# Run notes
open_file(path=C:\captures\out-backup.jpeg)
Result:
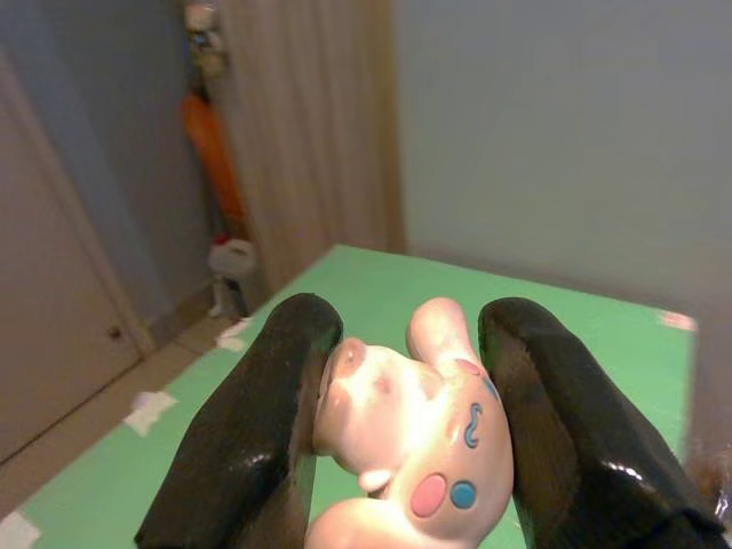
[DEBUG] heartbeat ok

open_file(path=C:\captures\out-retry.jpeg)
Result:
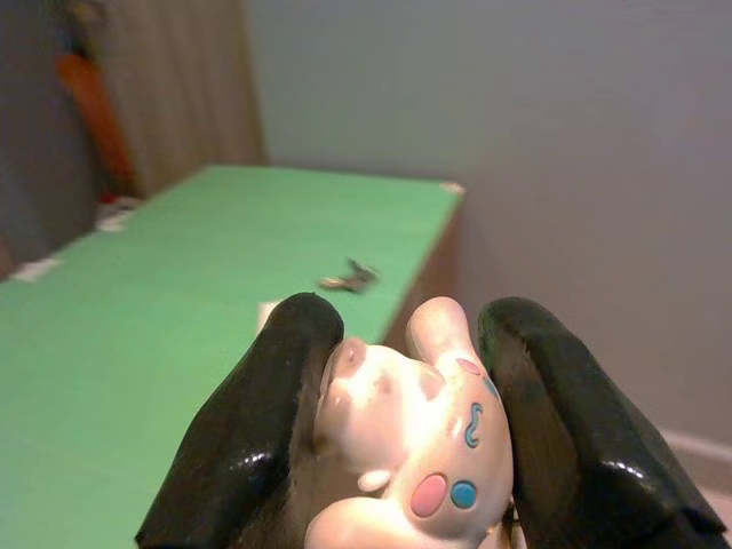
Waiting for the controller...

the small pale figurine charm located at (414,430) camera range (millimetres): 74
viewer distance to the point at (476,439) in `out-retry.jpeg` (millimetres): 71
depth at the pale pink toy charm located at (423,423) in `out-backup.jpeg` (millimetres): 75
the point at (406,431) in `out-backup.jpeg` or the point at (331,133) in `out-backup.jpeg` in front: point at (406,431) in `out-backup.jpeg`
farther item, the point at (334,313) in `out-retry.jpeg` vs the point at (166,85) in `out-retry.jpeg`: point at (166,85) in `out-retry.jpeg`
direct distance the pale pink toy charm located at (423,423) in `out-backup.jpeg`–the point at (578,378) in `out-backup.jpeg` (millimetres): 24
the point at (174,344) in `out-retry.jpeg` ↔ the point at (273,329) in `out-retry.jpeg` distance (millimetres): 390
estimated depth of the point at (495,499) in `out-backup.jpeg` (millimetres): 71
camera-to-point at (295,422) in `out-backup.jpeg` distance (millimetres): 62
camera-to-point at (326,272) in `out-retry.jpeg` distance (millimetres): 497
